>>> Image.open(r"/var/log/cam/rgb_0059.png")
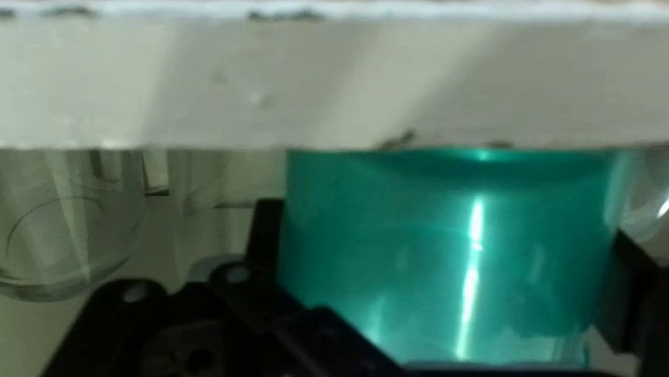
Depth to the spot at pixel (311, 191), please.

13.7 cm

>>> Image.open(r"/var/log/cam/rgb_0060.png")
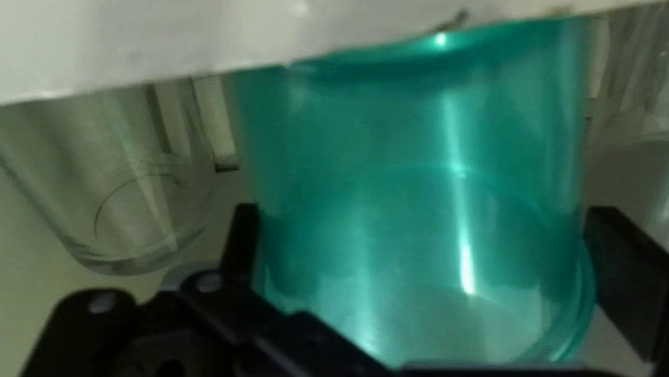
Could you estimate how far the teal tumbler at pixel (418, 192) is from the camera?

14.2 cm

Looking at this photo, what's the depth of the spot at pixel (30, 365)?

9.2 cm

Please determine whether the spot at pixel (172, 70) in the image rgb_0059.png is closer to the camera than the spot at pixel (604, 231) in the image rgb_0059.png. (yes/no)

Yes

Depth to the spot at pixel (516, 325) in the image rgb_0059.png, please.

13.7 cm

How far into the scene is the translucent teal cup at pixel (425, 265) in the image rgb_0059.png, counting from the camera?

13.1 cm

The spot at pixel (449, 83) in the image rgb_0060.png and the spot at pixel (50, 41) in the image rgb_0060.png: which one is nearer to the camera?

The spot at pixel (50, 41) in the image rgb_0060.png

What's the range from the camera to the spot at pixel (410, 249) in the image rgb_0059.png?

13.0 cm

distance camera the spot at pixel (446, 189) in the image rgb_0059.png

12.4 cm

